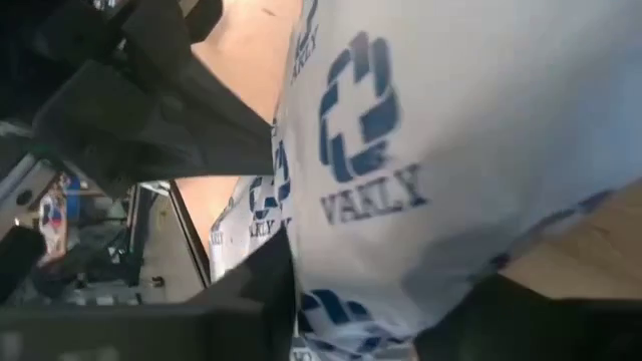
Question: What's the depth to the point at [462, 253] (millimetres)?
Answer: 63 mm

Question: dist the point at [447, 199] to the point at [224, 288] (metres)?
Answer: 0.045 m

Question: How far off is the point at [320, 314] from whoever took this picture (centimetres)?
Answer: 8.7 cm

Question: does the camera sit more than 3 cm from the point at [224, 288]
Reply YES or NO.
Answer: YES

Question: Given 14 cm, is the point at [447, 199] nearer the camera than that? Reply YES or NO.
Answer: YES

